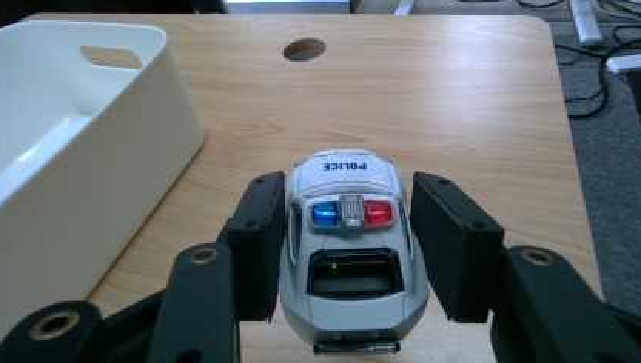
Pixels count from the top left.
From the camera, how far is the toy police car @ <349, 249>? Approximately 75 mm.
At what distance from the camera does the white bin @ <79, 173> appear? 185 mm or so.
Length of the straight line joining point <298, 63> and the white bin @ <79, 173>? Best guess: 240 mm.
